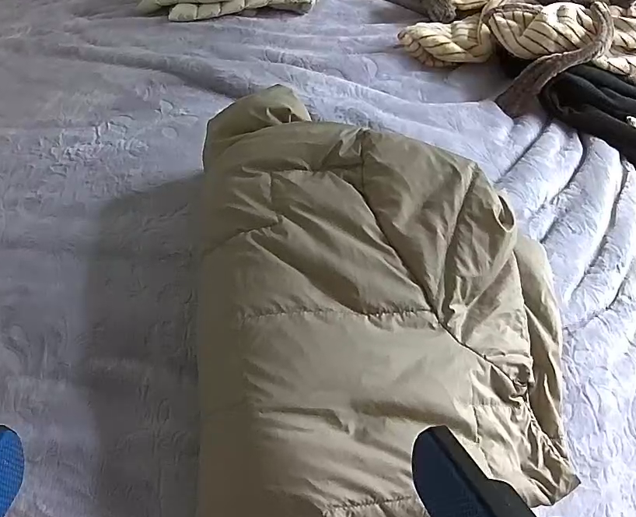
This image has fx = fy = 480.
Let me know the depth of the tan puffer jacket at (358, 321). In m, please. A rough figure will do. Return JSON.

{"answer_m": 0.32}

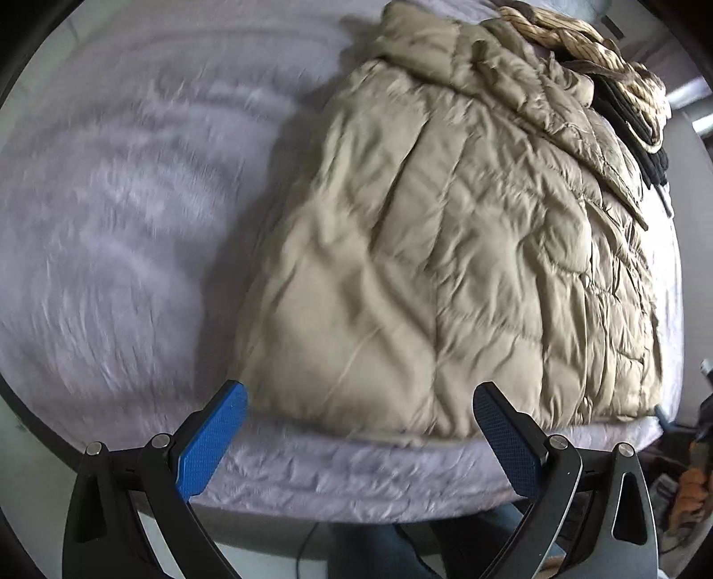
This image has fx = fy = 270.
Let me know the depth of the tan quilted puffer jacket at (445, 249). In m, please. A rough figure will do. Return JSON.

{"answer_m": 0.17}

